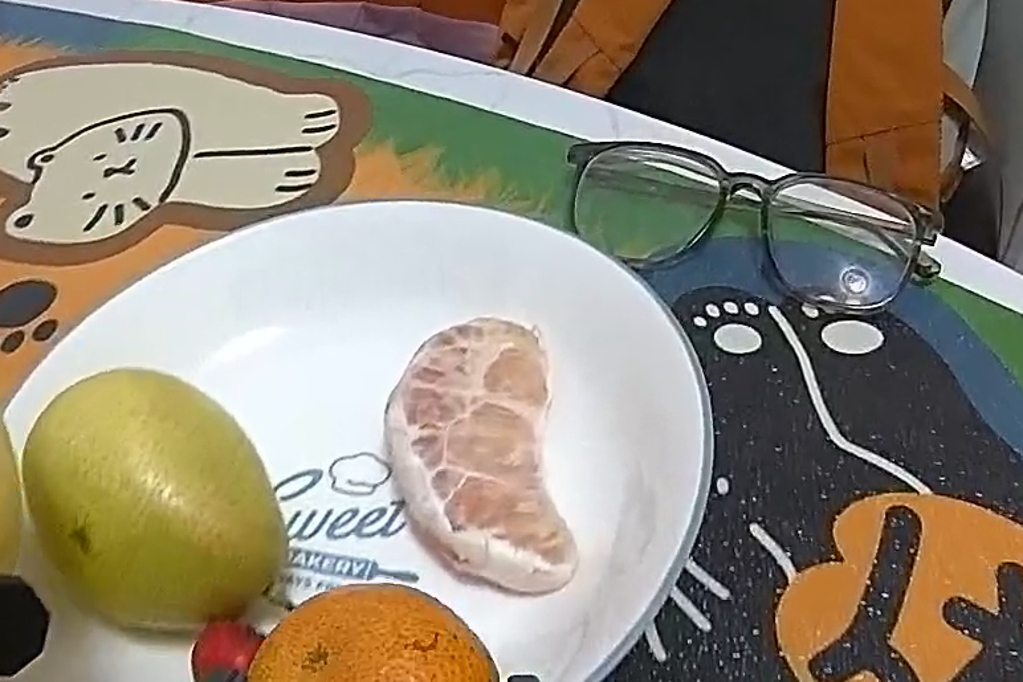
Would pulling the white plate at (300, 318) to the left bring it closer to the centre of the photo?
no

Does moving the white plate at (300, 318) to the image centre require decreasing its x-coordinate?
no

